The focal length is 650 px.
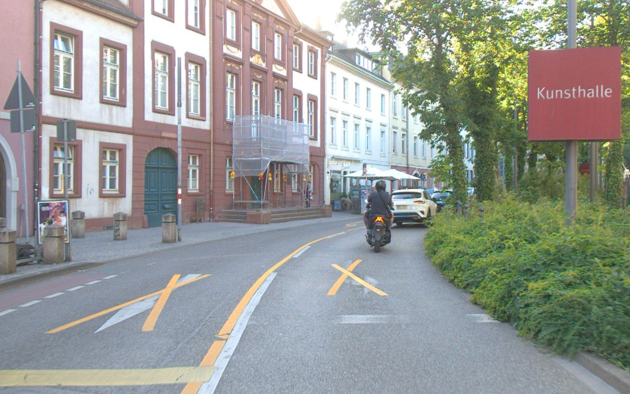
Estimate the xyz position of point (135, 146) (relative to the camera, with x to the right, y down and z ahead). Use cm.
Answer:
(-711, -190, 2605)

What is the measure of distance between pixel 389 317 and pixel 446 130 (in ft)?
41.5

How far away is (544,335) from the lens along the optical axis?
249 inches

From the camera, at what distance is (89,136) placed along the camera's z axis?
23.7 meters

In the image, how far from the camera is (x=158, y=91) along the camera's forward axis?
27.8 m

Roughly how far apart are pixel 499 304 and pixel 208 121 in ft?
81.9

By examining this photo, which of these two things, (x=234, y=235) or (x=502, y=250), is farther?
(x=234, y=235)

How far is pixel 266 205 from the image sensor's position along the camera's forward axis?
118 ft

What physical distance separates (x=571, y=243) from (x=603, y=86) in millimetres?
3993

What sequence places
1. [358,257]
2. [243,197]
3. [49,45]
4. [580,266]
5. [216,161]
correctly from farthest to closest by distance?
[243,197] > [216,161] > [49,45] > [358,257] > [580,266]

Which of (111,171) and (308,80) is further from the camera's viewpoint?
(308,80)

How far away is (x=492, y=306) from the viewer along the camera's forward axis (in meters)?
7.77

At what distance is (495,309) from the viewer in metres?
7.69

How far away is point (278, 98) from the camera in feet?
125

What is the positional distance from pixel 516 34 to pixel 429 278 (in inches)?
586

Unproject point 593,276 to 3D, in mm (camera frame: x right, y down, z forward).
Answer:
(2864, 777, 6637)

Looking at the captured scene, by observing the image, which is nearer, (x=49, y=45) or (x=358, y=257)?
(x=358, y=257)

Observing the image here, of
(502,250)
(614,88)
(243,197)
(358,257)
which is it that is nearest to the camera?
(502,250)

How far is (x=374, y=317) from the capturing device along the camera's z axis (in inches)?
299

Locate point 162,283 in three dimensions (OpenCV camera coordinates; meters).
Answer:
(-2.52, 1.37, 10.91)

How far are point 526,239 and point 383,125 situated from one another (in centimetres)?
4745

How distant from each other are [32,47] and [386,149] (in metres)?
39.3

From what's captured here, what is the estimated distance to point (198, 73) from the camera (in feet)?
101
